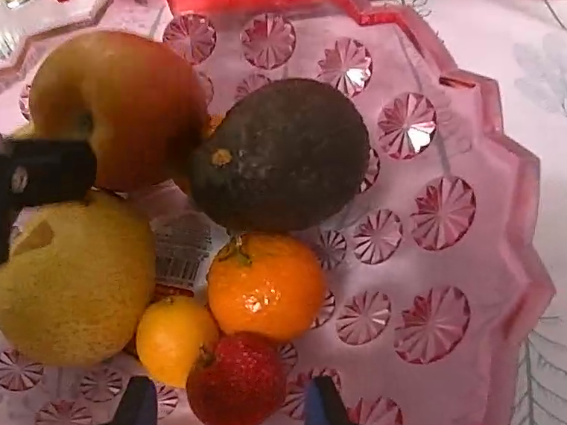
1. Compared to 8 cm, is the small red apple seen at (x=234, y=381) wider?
no
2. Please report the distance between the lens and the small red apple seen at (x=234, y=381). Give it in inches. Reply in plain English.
The range from the camera to the small red apple seen at (x=234, y=381) is 6 in.
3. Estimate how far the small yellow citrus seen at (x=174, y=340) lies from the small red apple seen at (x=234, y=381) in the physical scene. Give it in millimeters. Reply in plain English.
The distance of the small red apple seen at (x=234, y=381) from the small yellow citrus seen at (x=174, y=340) is about 31 mm.
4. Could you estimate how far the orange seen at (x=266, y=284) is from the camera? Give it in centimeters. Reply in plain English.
From the lens, the orange seen at (x=266, y=284) is about 16 cm away.
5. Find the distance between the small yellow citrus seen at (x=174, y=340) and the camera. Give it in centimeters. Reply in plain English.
In this image, the depth of the small yellow citrus seen at (x=174, y=340) is roughly 16 cm.
